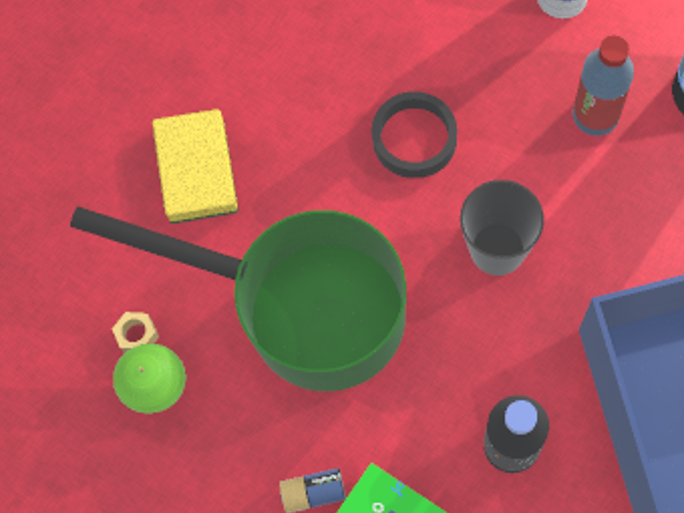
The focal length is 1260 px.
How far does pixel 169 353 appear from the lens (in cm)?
130.8

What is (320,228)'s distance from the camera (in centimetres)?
133.7

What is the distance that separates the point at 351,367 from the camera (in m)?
1.246

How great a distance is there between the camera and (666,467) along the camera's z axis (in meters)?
1.277

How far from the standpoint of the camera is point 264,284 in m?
1.373

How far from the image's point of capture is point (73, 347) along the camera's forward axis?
1.369 meters

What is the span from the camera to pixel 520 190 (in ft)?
4.259

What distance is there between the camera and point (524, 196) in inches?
51.27
